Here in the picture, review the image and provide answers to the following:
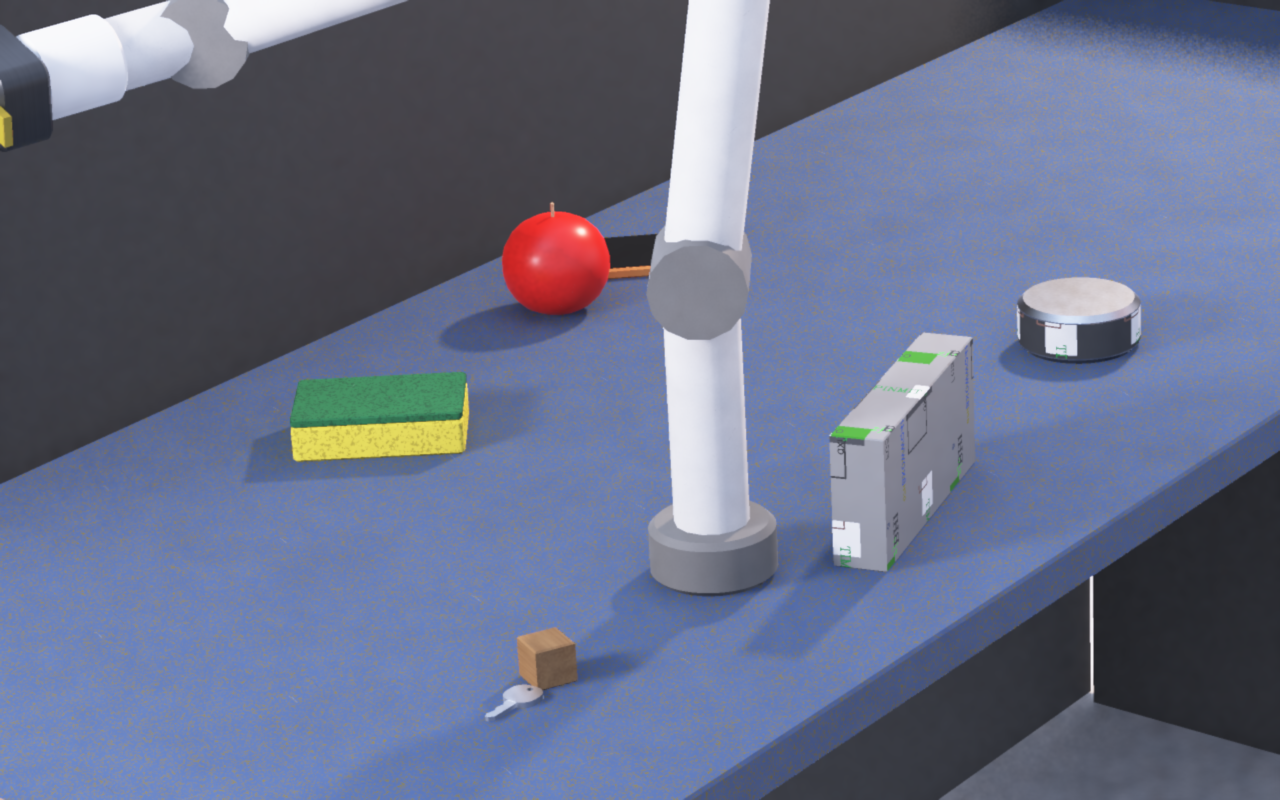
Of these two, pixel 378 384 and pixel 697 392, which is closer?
pixel 697 392

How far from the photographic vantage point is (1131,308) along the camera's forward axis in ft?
8.29

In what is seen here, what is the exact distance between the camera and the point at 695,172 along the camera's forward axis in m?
2.12

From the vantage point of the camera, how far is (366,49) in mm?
2667

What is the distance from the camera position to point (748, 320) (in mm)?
2636

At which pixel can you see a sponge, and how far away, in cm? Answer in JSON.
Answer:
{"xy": [380, 417], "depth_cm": 242.0}

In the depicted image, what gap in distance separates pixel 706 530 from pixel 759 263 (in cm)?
57.5

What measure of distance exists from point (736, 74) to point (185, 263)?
0.60 metres

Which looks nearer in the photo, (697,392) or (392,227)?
(697,392)

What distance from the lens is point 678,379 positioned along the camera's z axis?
85.52 inches

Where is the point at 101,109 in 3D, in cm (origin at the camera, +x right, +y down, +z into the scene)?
(-36.2, -19.6, 246.9)

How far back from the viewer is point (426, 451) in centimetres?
242.9

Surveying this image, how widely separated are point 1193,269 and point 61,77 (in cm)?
89.8

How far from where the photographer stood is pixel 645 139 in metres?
2.95

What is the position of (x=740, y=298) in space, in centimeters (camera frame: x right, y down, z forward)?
(5.8, -5.9, 213.5)

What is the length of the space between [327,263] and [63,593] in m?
0.49

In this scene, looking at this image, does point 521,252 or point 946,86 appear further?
point 946,86

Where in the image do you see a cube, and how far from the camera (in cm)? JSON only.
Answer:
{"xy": [547, 658], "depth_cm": 209.2}

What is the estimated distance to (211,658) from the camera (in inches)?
85.08
